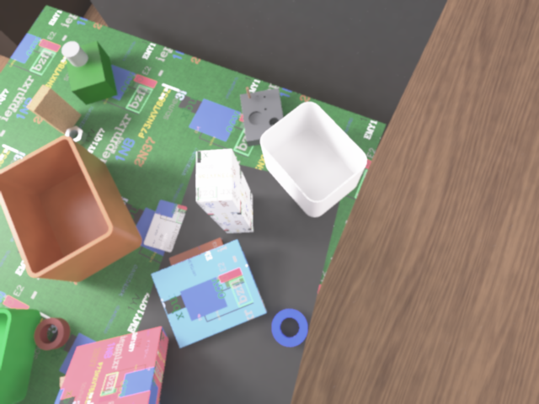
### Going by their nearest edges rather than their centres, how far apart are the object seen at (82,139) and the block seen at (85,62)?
2.1 inches

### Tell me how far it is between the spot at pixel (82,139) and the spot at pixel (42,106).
3.5 inches

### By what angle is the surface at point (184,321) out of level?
14°

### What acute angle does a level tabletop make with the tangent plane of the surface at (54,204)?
0°

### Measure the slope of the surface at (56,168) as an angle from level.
90°

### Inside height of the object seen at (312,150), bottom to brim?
3.8 inches

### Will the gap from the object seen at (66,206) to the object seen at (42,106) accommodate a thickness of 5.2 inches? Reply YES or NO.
NO

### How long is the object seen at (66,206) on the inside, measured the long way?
7.2 inches

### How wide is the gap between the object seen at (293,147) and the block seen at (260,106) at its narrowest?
0.2 inches

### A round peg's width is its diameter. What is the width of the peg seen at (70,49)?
1.3 inches

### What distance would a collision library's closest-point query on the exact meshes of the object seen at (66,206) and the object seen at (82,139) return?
1.9 inches

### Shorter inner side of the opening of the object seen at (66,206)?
5.1 inches

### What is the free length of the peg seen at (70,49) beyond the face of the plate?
1.2 inches

